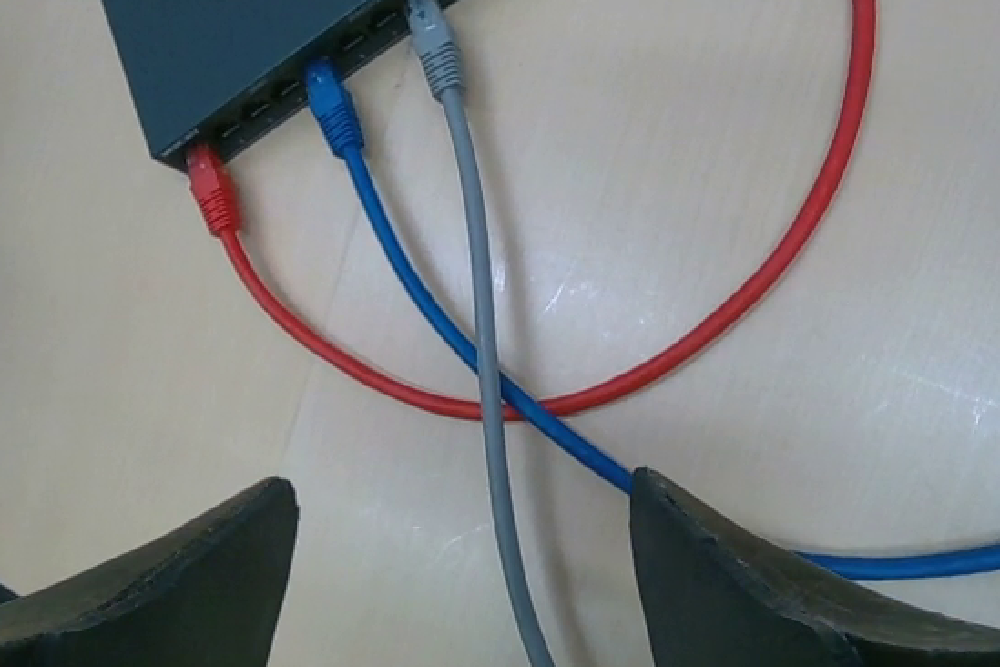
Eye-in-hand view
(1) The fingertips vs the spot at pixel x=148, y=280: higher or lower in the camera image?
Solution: Lower.
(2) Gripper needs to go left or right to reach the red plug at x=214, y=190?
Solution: Left.
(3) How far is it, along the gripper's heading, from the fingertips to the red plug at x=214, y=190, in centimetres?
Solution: 15.0 cm.
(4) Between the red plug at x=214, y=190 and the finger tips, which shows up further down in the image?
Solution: The finger tips.
